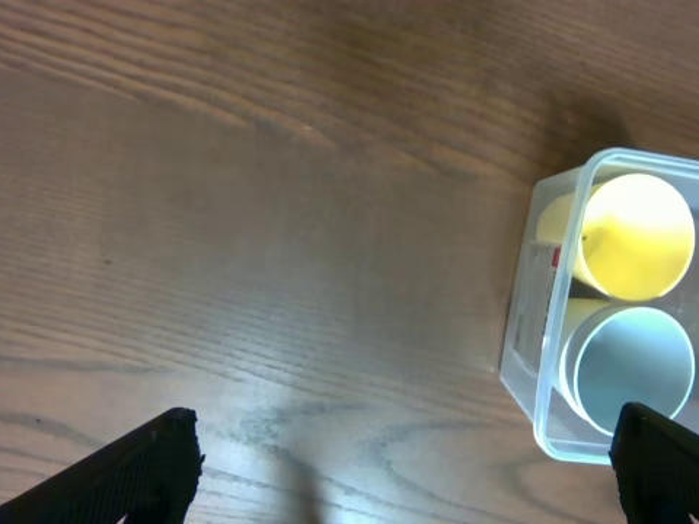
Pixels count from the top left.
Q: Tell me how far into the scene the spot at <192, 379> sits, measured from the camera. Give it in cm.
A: 35.7
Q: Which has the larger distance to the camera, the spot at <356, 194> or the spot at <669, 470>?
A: spot at <356, 194>
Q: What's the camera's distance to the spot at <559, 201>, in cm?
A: 30.3
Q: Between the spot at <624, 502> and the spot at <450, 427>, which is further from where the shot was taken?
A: spot at <450, 427>
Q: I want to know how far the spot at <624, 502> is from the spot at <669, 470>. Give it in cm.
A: 2.1
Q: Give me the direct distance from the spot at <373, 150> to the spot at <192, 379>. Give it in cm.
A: 21.2
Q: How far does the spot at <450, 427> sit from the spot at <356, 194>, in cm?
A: 19.6
